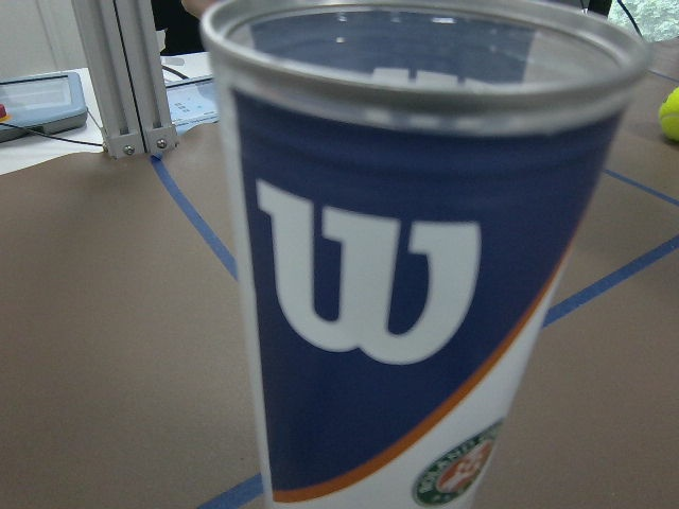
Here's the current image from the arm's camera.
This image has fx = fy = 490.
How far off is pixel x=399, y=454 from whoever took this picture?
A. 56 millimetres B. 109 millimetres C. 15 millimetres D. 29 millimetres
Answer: B
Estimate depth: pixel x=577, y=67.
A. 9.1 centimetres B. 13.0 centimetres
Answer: A
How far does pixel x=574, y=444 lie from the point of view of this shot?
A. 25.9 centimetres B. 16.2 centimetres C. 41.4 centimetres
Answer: A
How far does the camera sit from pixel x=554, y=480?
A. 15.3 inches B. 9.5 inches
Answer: B
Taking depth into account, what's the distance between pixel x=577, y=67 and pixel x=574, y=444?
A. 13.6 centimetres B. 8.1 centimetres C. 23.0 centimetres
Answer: C
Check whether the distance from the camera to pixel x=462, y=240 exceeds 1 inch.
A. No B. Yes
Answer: B
